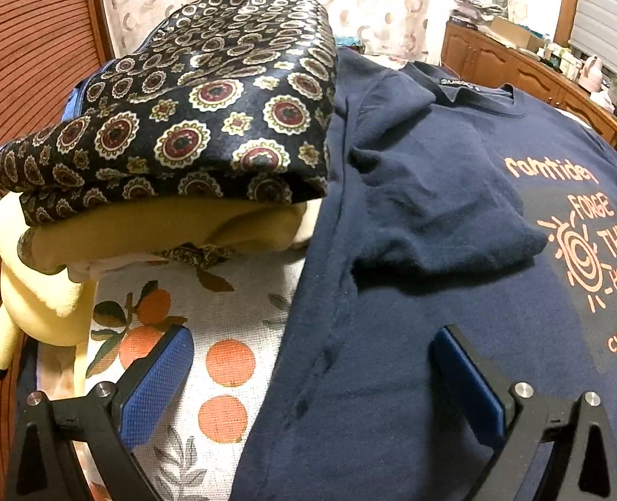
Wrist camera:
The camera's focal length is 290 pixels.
How far is the navy T-shirt @ (x=389, y=402) located from the fruit-print sheet @ (x=226, y=309)?
A) 6.0 inches
B) 4.3 inches
C) 3.0 inches
Answer: C
Work out how far the yellow garment @ (x=133, y=230) is from the camera's viewpoint.
A) 2.5 inches
B) 1.6 inches
C) 3.8 inches
D) 5.8 inches
Answer: C
Estimate depth: the navy T-shirt @ (x=389, y=402).
A) 2.0 inches
B) 3.7 inches
Answer: B
Given the spot at (x=93, y=400) and the fruit-print sheet @ (x=226, y=309), return the one farther from the camera.
A) the spot at (x=93, y=400)
B) the fruit-print sheet @ (x=226, y=309)
Answer: B
Let me know the depth of the spot at (x=454, y=332).
A) 31.0 inches
B) 3.7 inches
C) 15.3 inches
D) 7.6 inches
Answer: B
Which sits in front relative to the camera, the spot at (x=408, y=481) or the spot at (x=464, y=25)?
A) the spot at (x=464, y=25)
B) the spot at (x=408, y=481)
Answer: B
